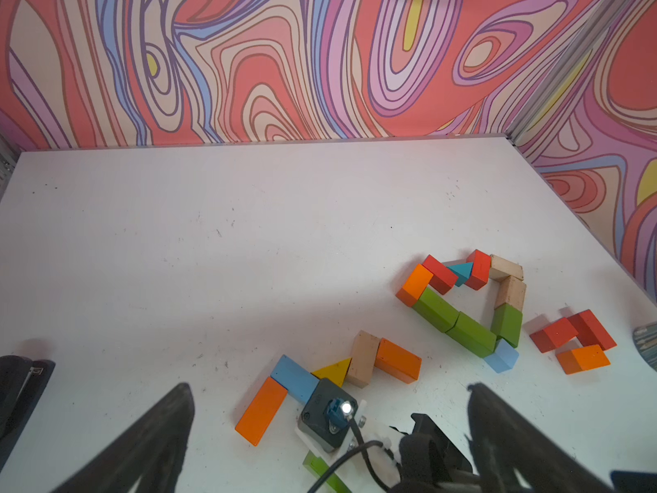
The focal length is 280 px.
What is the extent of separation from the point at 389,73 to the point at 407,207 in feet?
0.927

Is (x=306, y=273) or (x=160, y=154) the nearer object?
(x=306, y=273)

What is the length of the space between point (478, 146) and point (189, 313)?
78.9 cm

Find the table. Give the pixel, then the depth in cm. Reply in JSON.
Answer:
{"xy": [229, 255], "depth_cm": 44.2}

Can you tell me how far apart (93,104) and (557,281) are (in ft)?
2.979

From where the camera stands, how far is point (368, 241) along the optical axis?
1.668 feet

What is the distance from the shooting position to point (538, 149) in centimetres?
79.7

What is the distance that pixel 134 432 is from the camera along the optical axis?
0.235ft

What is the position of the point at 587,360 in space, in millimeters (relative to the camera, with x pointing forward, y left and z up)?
(428, -397, -163)

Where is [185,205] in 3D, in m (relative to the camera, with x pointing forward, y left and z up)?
(0.477, 0.249, 0.067)

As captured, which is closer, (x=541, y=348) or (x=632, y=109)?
(x=541, y=348)

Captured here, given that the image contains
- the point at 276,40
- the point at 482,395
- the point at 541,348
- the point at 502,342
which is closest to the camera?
the point at 482,395

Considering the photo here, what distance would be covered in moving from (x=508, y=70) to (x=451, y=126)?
0.168 m

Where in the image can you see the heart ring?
(438,307)

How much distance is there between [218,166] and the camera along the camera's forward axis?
0.539 m

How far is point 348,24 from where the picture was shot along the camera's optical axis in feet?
1.660

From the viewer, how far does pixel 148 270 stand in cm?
40.5

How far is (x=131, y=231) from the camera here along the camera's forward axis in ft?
1.421

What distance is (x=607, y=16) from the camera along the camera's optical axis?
62.0 centimetres
